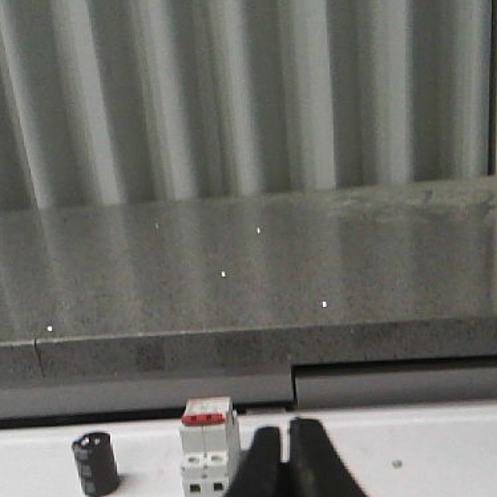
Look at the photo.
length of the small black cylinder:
5.1 centimetres.
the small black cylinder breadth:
2.9 centimetres.
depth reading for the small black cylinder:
51.9 centimetres.
